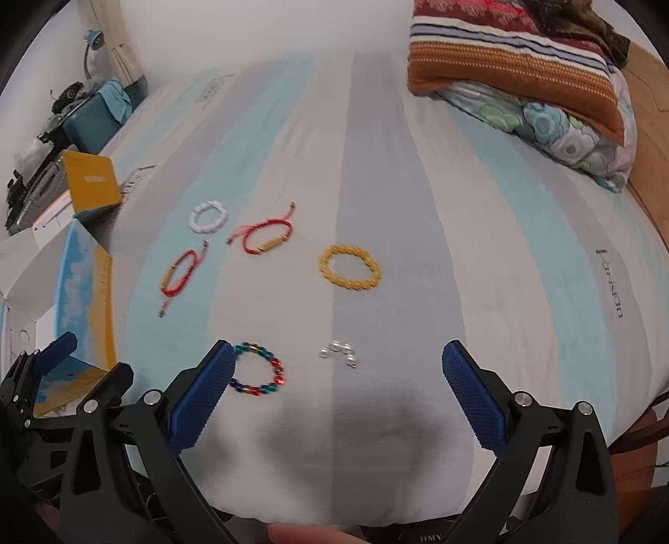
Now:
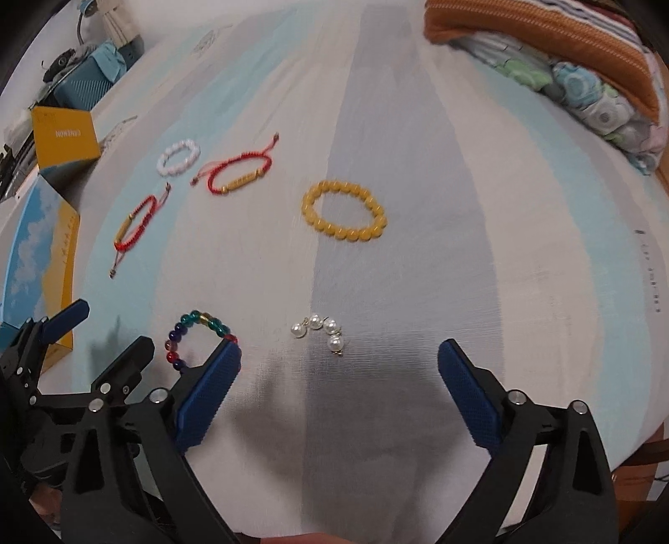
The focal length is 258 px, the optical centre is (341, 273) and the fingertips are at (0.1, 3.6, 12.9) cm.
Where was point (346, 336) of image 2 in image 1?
[358, 354]
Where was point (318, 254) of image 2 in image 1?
[334, 300]
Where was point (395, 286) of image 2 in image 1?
[389, 319]
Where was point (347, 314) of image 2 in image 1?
[358, 340]
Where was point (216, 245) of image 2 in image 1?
[256, 294]
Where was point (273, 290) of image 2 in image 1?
[304, 326]
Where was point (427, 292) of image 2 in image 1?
[411, 322]
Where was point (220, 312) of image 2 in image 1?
[264, 343]
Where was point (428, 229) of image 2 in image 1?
[411, 277]
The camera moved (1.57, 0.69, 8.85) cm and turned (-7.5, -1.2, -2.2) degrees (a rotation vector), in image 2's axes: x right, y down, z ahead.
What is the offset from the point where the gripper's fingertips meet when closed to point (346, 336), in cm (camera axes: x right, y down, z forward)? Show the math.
In image 1: (358, 354)
Lens distortion: too large to triangulate
Estimated depth ≈ 17.6 cm
Right of the camera = (x - centre x) × depth / focal length = (346 - 341) × 17.6 / 258 = 0.3 cm
Down from the camera = (y - centre y) × depth / focal length = (336 - 273) × 17.6 / 258 = 4.3 cm
From the fingertips = (right, down, depth) - fingertips = (0.3, 4.3, 17.6) - (0.1, 3.6, 12.9) = (0.2, 0.7, 4.7) cm
Would closing now pinch that exact spot? no
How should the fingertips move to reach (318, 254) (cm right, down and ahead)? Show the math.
In image 1: (334, 300)
Lens distortion: small
Corrected for the turn = (334, 300) rotated by (7.5, 1.2, 2.2) degrees = (339, 266)
Parallax in x = 339 - 318 = 21 px
Pixels from centre = 339 - 341 = -2 px
Depth = (focal length × move right - pixels from centre × move ahead) / parallax = (258 × 1.57 - (-2) × 8.85) / 21 = (405.06 - (-17.7)) / 21 = 422.76 / 21 = 20.1 cm
Right of the camera = (x - centre x) × depth / focal length = (318 - 341) × 20.1 / 258 = -1.8 cm
Down from the camera = (y - centre y) × depth / focal length = (254 - 273) × 20.1 / 258 = -1.5 cm
From the fingertips = (right, down, depth) - fingertips = (-1.8, -1.5, 20.1) - (0.1, 3.6, 12.9) = (-1.9, -5.1, 7.2) cm
Would closing now pinch that exact spot? no
